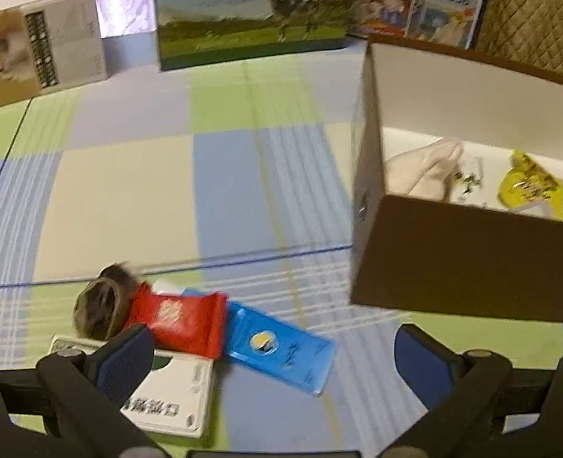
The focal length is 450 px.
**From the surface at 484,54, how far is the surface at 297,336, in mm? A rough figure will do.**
347 mm

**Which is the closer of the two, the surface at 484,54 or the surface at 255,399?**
The surface at 255,399

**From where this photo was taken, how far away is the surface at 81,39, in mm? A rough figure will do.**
483 mm

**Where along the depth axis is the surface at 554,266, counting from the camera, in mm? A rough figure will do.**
285 mm

